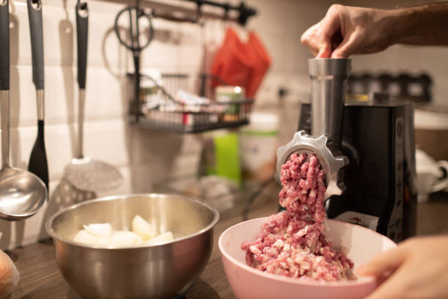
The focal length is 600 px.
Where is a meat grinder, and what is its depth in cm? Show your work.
Location: (359, 152)
Opposite edges: (312, 58), (402, 239)
Size in pixels = √((402 - 312)² + (239 - 58)²) = 202 px
Actual size ≈ 31.4 cm
Depth = focal length × actual size / size in pixels = 600 × 31.4 / 202 = 93.3 cm
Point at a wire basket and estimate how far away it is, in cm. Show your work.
Location: (183, 111)
Opposite edges: (129, 97), (249, 113)
Size in pixels = √((249 - 129)² + (113 - 97)²) = 121 px
Actual size ≈ 26.0 cm
Depth = focal length × actual size / size in pixels = 600 × 26.0 / 121 = 128.9 cm
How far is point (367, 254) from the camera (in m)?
0.853
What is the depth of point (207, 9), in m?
1.493
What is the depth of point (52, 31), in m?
1.118
